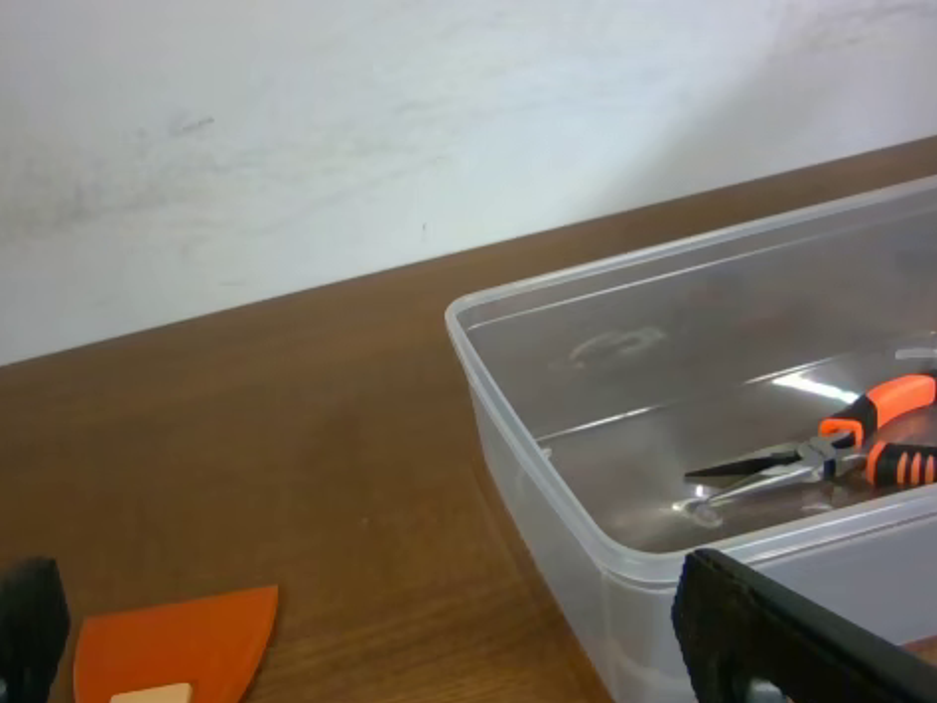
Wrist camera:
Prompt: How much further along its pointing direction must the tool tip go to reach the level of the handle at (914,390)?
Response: 0.216 m

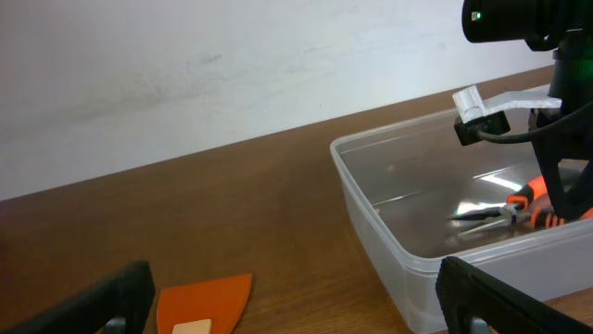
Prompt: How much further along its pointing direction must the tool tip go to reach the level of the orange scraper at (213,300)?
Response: 0.133 m

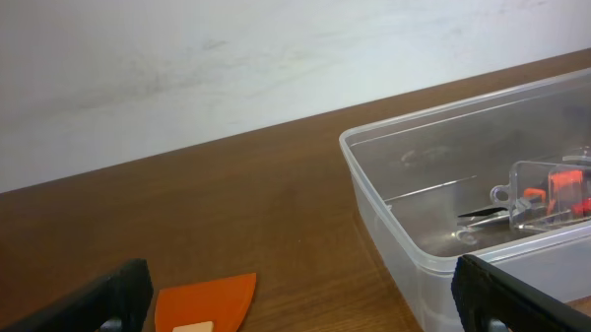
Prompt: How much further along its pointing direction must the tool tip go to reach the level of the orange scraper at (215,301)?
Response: 0.132 m

